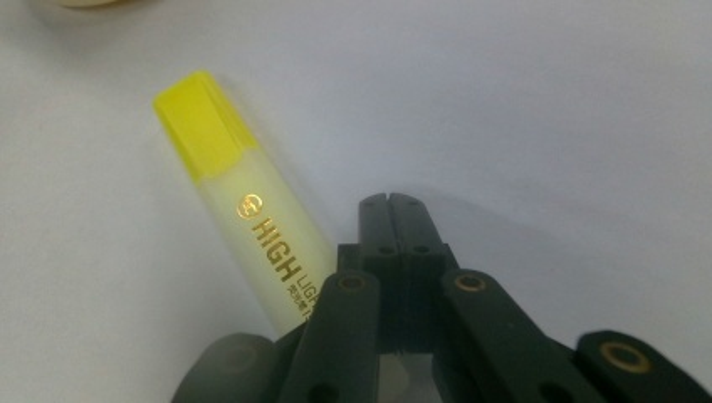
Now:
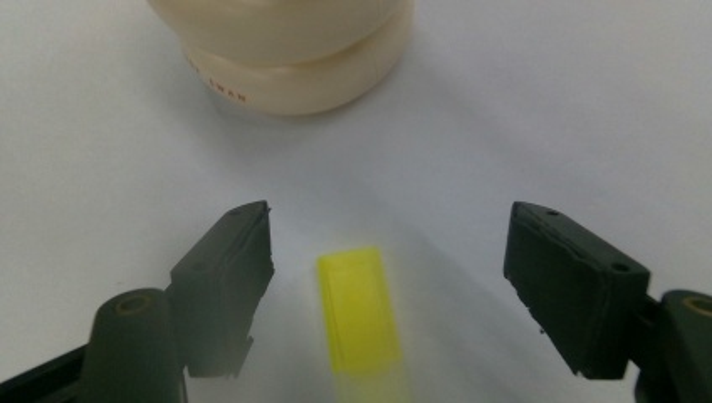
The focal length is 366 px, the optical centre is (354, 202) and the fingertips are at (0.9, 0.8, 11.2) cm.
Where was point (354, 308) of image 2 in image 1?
[195, 128]
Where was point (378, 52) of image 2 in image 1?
out of view
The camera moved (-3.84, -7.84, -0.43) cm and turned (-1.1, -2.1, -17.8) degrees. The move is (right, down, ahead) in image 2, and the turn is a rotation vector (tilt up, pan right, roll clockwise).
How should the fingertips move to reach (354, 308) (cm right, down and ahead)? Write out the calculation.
Same point in image 1: (195, 128)
Lens distortion: small
Corrected for the turn = (195, 128) rotated by (1.1, 2.1, 17.8) degrees = (241, 79)
Disparity in y = 79 - 308 = -229 px
Pixels from centre = 79 - 202 = -123 px
Depth = (focal length * move down - pixels from centre * move ahead) / disparity = (366 * (-7.84) - (-123) * (-0.43)) / (-229) = (-2869.44 - 52.89) / (-229) = -2922.33 / (-229) = 12.8 cm
Right of the camera = (x - centre x) * depth / focal length = (354 - 354) * 12.8 / 366 = 0.0 cm
Down from the camera = (y - centre y) * depth / focal length = (308 - 202) * 12.8 / 366 = 3.7 cm
Offset = (right, down, depth) - fingertips = (0.0, 3.7, 12.8) - (0.9, 0.8, 11.2) = (-0.9, 2.9, 1.6) cm
Between the fingers? no
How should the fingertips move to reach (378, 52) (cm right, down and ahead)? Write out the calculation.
Same point in image 1: out of view, so can't triangulate
Depth: about 14.3 cm
Right of the camera = (x - centre x) * depth / focal length = (378 - 354) * 14.3 / 366 = 0.9 cm
Down from the camera = (y - centre y) * depth / focal length = (52 - 202) * 14.3 / 366 = -5.9 cm
Offset = (right, down, depth) - fingertips = (0.9, -5.9, 14.3) - (0.9, 0.8, 11.2) = (0.0, -6.7, 3.1) cm
Between the fingers? no
